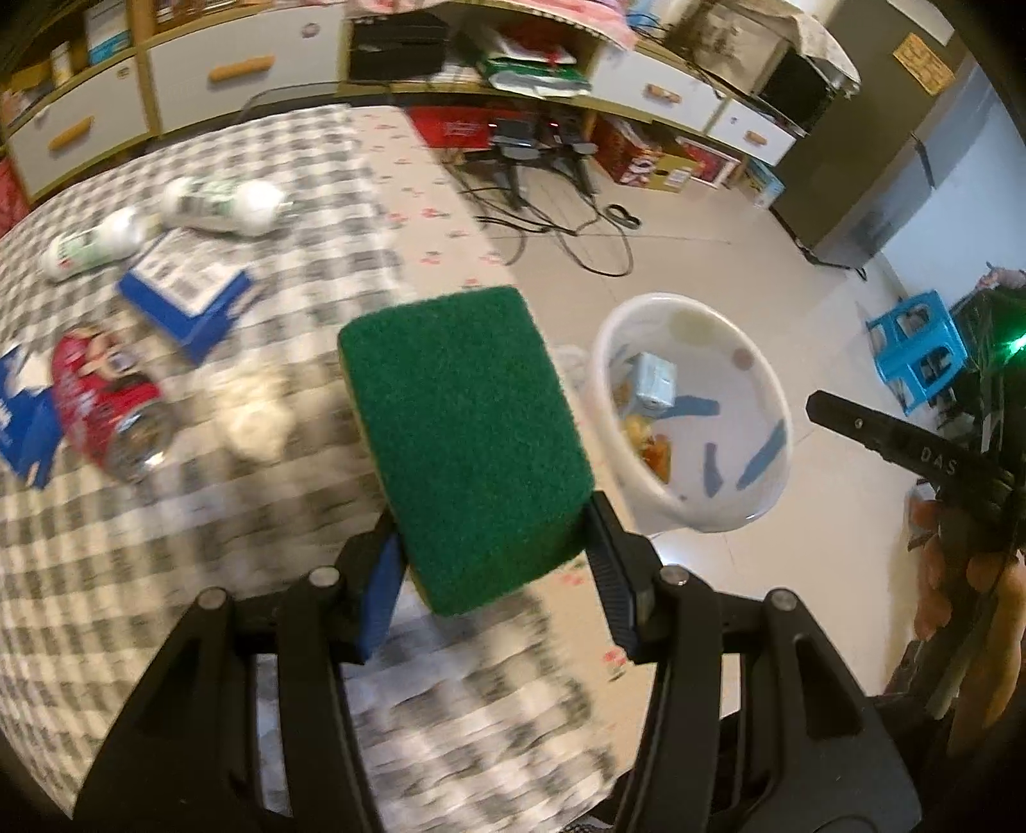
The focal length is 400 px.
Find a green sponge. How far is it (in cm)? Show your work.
Position in the image: (461, 406)
Edge pixels: (380, 476), (569, 409)
Span in pixels = sqrt((569 - 380)**2 + (476 - 409)**2) = 201 px
Real span ~ 5.6 cm
Depth = focal length * real span / span in pixels = 400 * 5.6 / 201 = 11.1 cm
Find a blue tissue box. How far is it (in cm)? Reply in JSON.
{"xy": [190, 284], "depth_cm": 15.8}
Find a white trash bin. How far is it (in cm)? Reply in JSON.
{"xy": [731, 455], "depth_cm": 31.1}
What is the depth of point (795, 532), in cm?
60.3
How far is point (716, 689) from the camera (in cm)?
4.3
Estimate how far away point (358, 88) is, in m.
0.539
